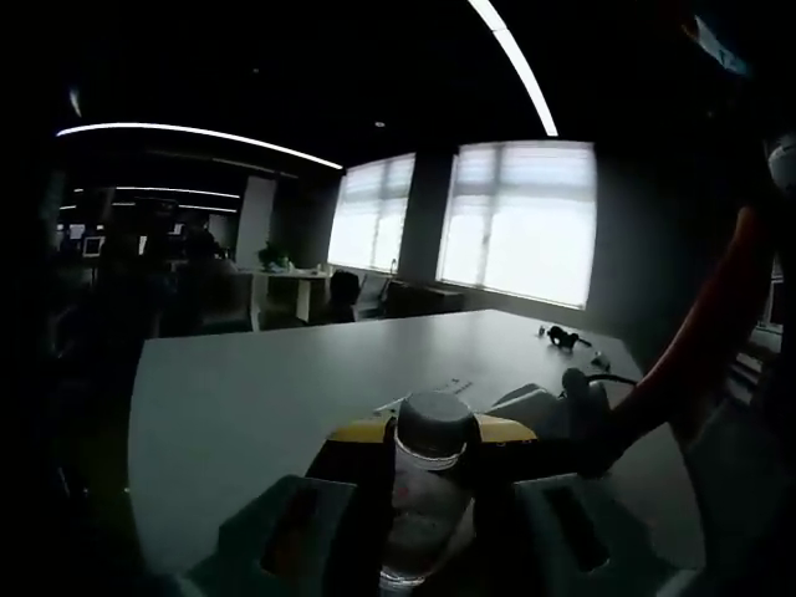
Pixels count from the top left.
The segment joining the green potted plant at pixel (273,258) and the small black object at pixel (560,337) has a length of 332.6 cm.
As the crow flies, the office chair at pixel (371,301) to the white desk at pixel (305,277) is 105.1 cm.
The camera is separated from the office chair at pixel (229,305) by 138.4 cm.
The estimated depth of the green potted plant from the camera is 301.7 cm.
